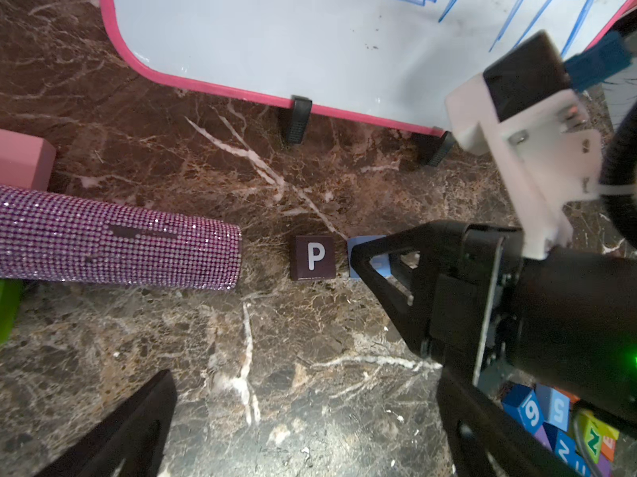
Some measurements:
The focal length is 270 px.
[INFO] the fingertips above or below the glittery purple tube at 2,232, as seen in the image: below
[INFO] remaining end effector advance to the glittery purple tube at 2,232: 3.5 cm
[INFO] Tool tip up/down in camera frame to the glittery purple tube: up
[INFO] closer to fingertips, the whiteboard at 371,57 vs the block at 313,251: the block
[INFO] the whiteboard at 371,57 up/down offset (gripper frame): up 10.5 cm
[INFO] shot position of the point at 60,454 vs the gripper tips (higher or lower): lower
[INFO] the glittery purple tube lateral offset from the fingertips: left 12.4 cm
